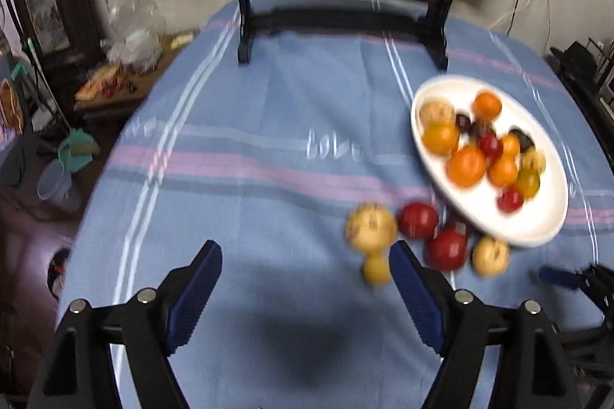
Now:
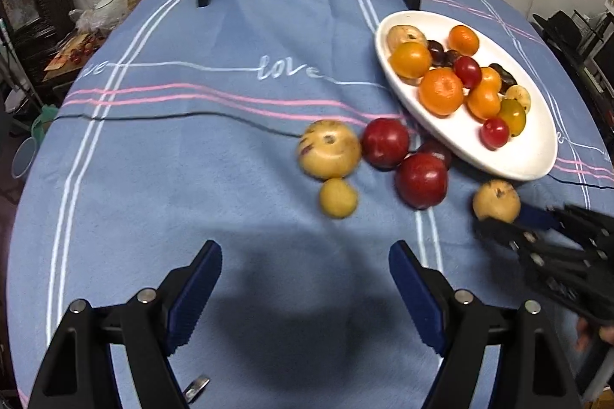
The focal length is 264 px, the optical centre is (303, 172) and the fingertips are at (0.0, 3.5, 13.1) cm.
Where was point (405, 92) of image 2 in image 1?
[435, 170]
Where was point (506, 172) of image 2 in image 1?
[519, 238]
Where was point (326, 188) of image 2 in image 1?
[368, 261]
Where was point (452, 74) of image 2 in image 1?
[476, 150]
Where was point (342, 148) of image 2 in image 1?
[383, 233]
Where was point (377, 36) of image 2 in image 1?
[411, 111]
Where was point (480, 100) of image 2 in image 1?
[499, 171]
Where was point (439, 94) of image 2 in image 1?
[465, 171]
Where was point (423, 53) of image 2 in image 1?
[452, 132]
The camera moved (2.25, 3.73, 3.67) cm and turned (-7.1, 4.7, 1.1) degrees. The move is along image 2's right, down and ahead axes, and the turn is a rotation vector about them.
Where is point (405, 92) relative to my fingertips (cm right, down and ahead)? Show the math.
Same point in image 1: (435, 170)
Lens distortion: too large to triangulate
Estimated depth ≈ 19.6 cm
Right of the camera ≈ 8.2 cm
Down from the camera ≈ -6.5 cm
Offset = (right, down, depth) - fingertips = (8.2, -6.5, 19.6) - (0.0, 3.5, 13.1) = (8.2, -10.0, 6.5) cm
Between the fingers? no
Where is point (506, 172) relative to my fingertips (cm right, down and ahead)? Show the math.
Same point in image 1: (519, 238)
Lens distortion: too large to triangulate
Estimated depth ≈ 17.0 cm
Right of the camera ≈ 16.7 cm
Down from the camera ≈ 0.0 cm
Offset = (right, down, depth) - fingertips = (16.7, 0.0, 17.0) - (0.0, 3.5, 13.1) = (16.7, -3.5, 3.9) cm
Between the fingers? no
